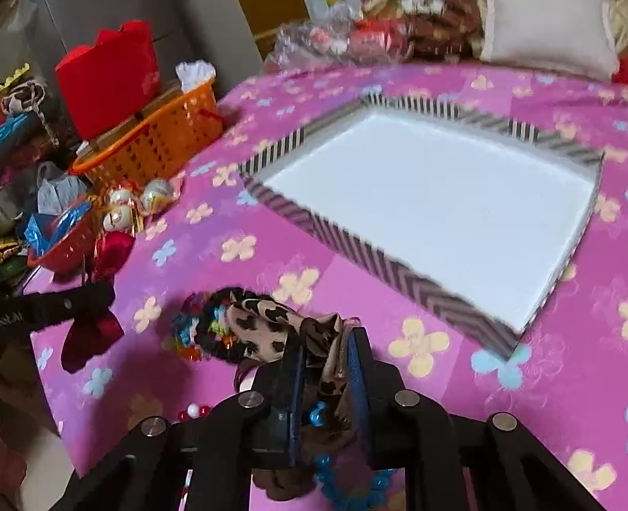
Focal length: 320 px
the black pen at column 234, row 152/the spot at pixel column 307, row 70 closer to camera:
No black pen in this image.
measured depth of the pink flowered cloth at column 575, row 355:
13.7 cm.
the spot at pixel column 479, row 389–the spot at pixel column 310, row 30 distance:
103.7 cm.
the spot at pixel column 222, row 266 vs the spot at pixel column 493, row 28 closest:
The spot at pixel column 222, row 266.
